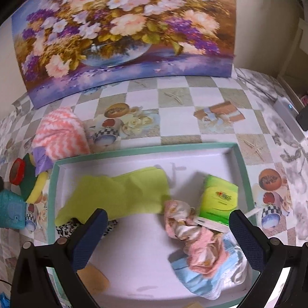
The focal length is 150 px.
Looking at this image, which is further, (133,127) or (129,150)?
(133,127)

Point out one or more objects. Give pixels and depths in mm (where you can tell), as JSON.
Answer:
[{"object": "blue mask", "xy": [202, 277], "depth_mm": 119}, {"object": "lime cloth", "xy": [122, 194], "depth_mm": 191}, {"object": "flower painting", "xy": [122, 45]}, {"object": "teal-rimmed white tray", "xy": [243, 163], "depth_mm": 173}, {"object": "pink-and-white zigzag cloth", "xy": [60, 135], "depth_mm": 213}, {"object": "pink scrunchie", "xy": [188, 227], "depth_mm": 143}]

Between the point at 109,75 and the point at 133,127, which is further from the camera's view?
the point at 109,75

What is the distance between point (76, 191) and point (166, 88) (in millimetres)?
259

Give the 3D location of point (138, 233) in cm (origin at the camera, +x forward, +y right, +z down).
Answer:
(17.1, -2.2, 10.5)

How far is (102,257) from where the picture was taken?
0.520 feet

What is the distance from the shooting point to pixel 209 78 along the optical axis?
0.299 meters

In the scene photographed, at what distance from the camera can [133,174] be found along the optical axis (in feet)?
0.680

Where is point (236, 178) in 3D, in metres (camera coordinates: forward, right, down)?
(0.184, 0.118, 0.035)

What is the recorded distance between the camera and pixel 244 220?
74 mm

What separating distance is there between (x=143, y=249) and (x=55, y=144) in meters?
0.205

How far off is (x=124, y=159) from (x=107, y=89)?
20.6 centimetres

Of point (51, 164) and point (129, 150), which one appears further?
point (51, 164)

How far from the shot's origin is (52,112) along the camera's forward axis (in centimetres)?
27.3

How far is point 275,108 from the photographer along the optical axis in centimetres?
24.5

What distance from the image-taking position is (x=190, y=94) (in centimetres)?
27.5

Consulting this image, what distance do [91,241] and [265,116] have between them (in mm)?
355

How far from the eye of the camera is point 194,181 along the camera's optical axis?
19.5 cm
